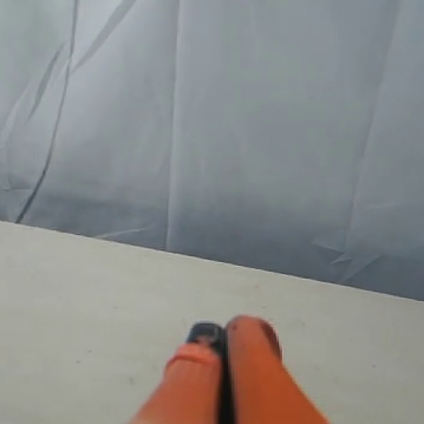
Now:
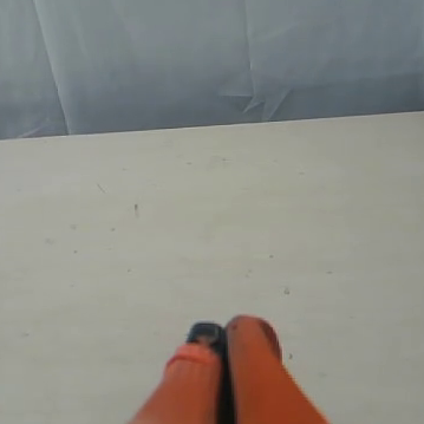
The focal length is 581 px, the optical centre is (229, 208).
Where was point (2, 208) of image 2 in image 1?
[99, 326]
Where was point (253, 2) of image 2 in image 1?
[365, 175]
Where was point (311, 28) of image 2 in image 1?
[414, 210]
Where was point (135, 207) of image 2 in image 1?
hidden
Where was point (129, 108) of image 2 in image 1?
[227, 232]
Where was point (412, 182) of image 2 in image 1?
out of view
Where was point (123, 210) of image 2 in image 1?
hidden
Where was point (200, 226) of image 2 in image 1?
hidden
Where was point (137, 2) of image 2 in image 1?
[260, 150]
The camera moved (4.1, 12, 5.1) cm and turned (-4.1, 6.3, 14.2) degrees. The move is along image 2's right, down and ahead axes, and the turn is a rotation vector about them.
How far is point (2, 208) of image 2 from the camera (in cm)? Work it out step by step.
Same point in image 1: (99, 326)
Lens distortion: small
Corrected for the turn = (99, 326) rotated by (4.1, -6.3, -14.2) degrees = (62, 323)
Disparity in y = 323 − 208 = 115 px
Pixels from centre = 323 − 208 = 115 px
Depth = (focal length × move down − pixels from centre × move ahead) / disparity = (581 × 12 − 115 × 5.1) / 115 = (6972 − 586.5) / 115 = 6385.5 / 115 = 55.5 cm
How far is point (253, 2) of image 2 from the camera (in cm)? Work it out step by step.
Same point in image 1: (365, 175)
Lens distortion: small
Corrected for the turn = (365, 175) rotated by (4.1, -6.3, -14.2) degrees = (283, 110)
Disparity in y = 110 − 2 = 108 px
Pixels from centre = 110 − 208 = -98 px
Depth = (focal length × move down − pixels from centre × move ahead) / disparity = (581 × 12 − (-98) × 5.1) / 108 = (6972 − (-499.8)) / 108 = 7471.8 / 108 = 69.2 cm
